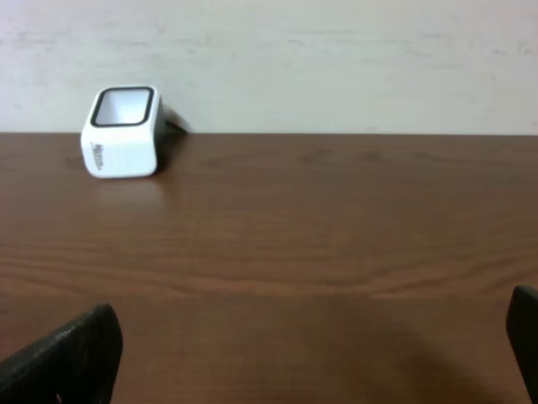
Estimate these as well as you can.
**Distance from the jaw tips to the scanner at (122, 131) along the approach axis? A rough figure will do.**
371 millimetres

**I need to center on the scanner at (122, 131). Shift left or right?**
left

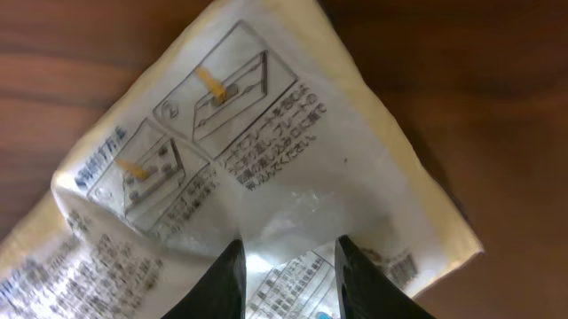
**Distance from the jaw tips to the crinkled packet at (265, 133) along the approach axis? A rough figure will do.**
21 millimetres

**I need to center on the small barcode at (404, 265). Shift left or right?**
right

